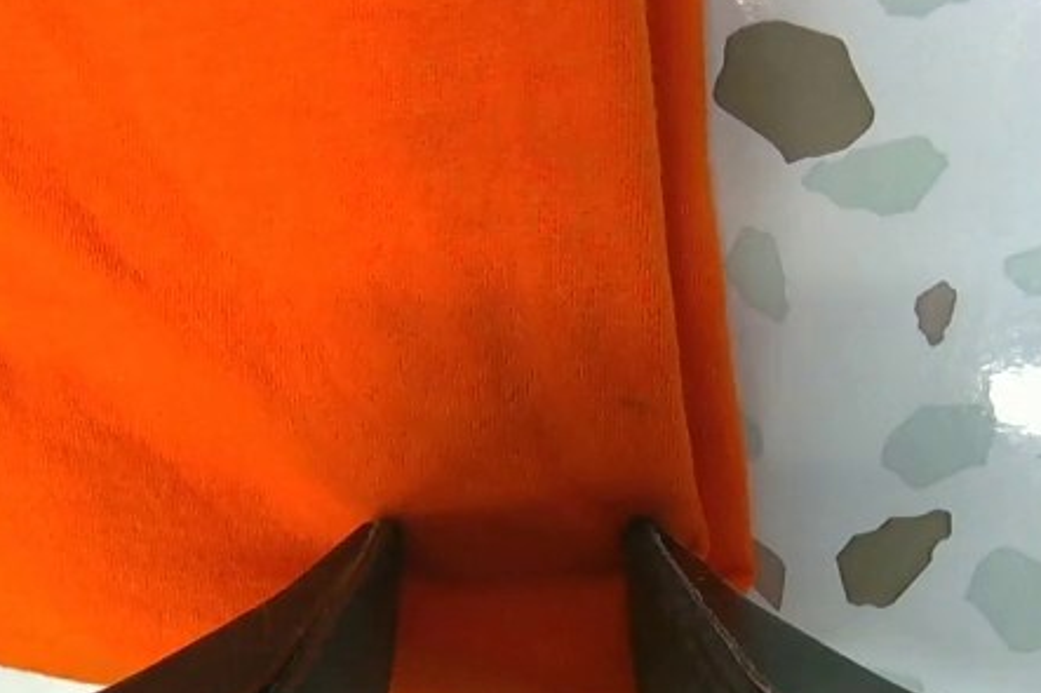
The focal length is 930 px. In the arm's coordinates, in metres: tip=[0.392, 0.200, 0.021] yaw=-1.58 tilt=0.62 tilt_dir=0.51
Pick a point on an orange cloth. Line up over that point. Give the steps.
Orange cloth: at (222, 210)
Going straight down, the gripper lands at: (510, 546)
Offset right in the picture: about -0.043 m
Offset up in the picture: about 0.053 m
Picture right, in the arm's axes = (cos(yaw), sin(yaw)) = (cos(-1.58), sin(-1.58)) = (-0.009, -1.000)
Picture up, in the arm's axes = (-sin(yaw), cos(yaw)) = (1.000, -0.009)
Move = offset right * picture right + offset up * picture up = -0.043 * (-0.009, -1.000) + 0.053 * (1.000, -0.009) = (0.053, 0.043) m
Target = tip + move = (0.392, 0.200) + (0.053, 0.043) = (0.445, 0.243) m
Length of the move = sqrt(0.053^2 + 0.043^2) = 0.068 m
Already lined up (within 0.02 m)? 0.068 >= 0.02, so no
